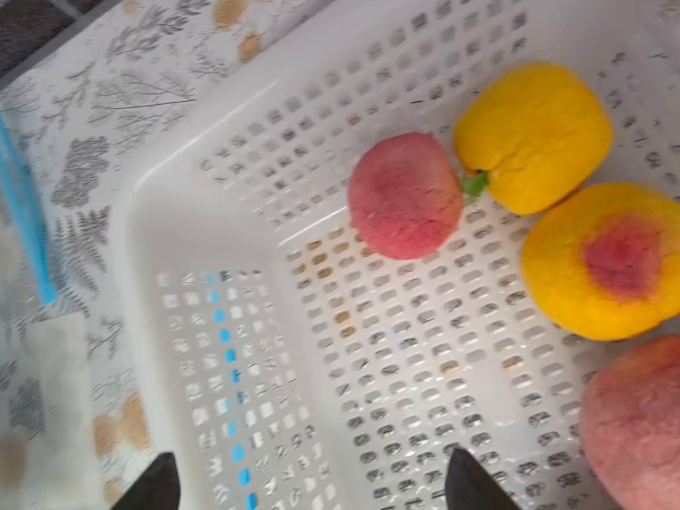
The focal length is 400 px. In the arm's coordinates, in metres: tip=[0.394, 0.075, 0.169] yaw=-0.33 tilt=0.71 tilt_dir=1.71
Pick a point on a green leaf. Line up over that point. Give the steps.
Green leaf: at (474, 183)
Spot straight below the gripper: (403, 380)
Offset right in the image ≈ 0.044 m
Offset up in the image ≈ 0.097 m
Image right, in the arm's axes = (cos(yaw), sin(yaw)) = (cos(-0.33), sin(-0.33)) = (0.946, -0.324)
Image up, in the arm's axes = (-sin(yaw), cos(yaw)) = (0.324, 0.946)
Move = offset right · image right + offset up · image up = 0.044 · (0.946, -0.324) + 0.097 · (0.324, 0.946) = (0.073, 0.078) m
Target = tip + move = (0.394, 0.075) + (0.073, 0.078) = (0.467, 0.153) m
Length of the move = √(0.073² + 0.078²) = 0.107 m
Lined up before the move (within 0.02 m)? 0.107 ≥ 0.02, so no
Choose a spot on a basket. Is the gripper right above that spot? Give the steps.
Basket: at (328, 363)
Spot straight below the gripper: (403, 380)
Offset right in the image ≈ -0.047 m
Offset up in the image ≈ 0.007 m
Image right, in the arm's axes = (cos(yaw), sin(yaw)) = (cos(-0.33), sin(-0.33)) = (0.946, -0.324)
Image up, in the arm's axes = (-sin(yaw), cos(yaw)) = (0.324, 0.946)
Move = offset right · image right + offset up · image up = -0.047 · (0.946, -0.324) + 0.007 · (0.324, 0.946) = (-0.042, 0.022) m
Target = tip + move = (0.394, 0.075) + (-0.042, 0.022) = (0.352, 0.097) m
Length of the move = √((-0.042)² + 0.022²) = 0.047 m
Lined up (within 0.02 m)? 0.047 ≥ 0.02, so no
